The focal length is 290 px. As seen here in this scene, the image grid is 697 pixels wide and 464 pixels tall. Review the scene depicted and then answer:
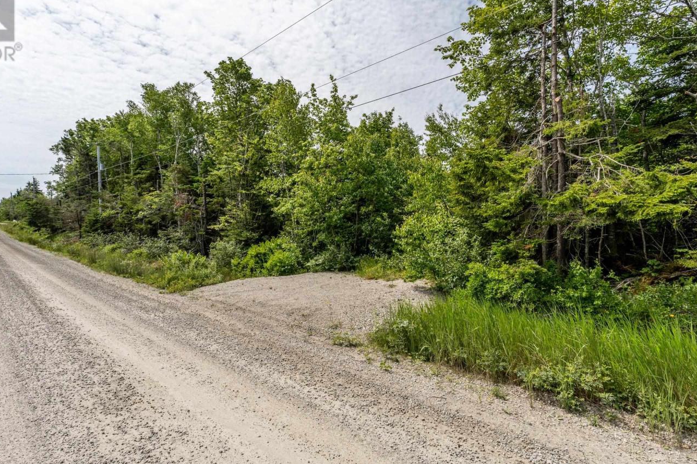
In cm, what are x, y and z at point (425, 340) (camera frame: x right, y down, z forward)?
(107, 151, 404)

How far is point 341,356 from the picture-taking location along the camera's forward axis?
3.96 m

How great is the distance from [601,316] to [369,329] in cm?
412

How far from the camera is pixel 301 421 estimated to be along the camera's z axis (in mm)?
2553

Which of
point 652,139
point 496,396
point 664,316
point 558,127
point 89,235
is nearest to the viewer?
point 496,396

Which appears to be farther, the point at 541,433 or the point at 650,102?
the point at 650,102

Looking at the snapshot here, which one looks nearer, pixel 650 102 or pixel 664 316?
pixel 664 316

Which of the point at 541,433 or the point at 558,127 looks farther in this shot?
the point at 558,127

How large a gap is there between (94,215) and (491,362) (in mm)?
25919

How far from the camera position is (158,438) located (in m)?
2.39

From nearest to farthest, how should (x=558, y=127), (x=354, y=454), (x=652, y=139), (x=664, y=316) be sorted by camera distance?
(x=354, y=454)
(x=664, y=316)
(x=558, y=127)
(x=652, y=139)

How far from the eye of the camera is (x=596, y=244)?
8.54 metres

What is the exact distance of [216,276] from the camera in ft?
31.2

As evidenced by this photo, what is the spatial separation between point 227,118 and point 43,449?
16.1 metres

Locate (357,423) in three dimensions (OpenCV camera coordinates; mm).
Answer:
(82, 1663, 2514)

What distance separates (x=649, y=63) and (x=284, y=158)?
12541 millimetres

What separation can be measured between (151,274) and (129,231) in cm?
1327

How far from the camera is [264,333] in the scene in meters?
4.87

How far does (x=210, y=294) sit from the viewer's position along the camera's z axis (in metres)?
7.59

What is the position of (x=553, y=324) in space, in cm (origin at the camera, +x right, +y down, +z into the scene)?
(281, 127, 391)

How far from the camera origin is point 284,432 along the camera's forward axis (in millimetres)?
2427

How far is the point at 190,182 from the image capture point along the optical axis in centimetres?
1775

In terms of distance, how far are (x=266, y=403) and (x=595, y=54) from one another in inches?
511
